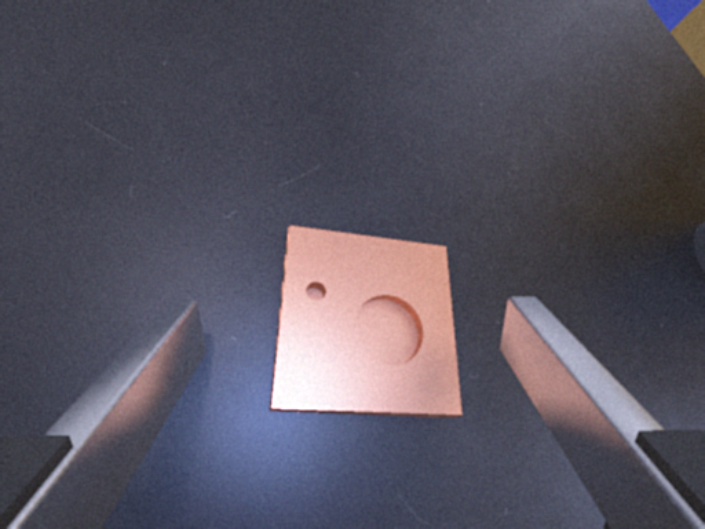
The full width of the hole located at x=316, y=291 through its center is 0.7 cm.
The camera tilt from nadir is 28 deg.
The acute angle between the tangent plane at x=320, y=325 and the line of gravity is 90 deg.
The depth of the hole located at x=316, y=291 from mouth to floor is 0.7 cm.
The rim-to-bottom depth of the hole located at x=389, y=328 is 0.5 cm.
